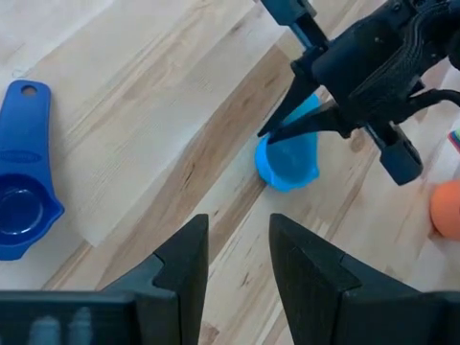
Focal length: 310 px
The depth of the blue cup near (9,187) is 0.222 m.
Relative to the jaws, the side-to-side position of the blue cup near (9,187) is 0.158 m to the left.
